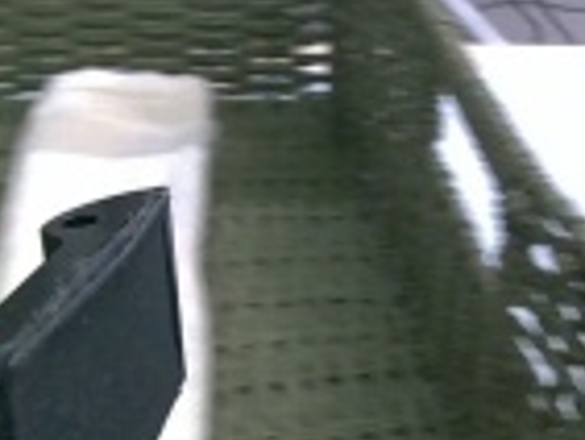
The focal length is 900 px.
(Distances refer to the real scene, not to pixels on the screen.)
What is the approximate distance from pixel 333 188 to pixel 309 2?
0.092 m

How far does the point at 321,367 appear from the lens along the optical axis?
313 mm

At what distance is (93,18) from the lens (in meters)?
0.413

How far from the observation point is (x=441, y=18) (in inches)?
11.00

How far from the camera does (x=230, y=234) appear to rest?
366mm

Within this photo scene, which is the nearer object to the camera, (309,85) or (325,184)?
(325,184)

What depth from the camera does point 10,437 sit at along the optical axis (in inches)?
2.74

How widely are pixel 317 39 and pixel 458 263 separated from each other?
7.20 inches

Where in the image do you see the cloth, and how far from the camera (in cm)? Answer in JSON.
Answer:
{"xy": [118, 147], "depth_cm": 38.0}

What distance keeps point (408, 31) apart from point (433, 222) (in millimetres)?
65

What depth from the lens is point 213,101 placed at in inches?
17.32

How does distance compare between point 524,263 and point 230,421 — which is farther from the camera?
point 230,421

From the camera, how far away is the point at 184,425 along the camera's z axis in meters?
0.286

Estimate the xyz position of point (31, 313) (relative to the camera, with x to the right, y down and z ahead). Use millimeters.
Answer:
(-20, 7, 75)

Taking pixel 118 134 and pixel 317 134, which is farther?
pixel 317 134

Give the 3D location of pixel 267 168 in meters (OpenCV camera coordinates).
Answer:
(-0.009, -0.023, 0.404)

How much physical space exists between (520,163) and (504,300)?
4.4cm

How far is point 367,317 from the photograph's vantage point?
1.094 feet
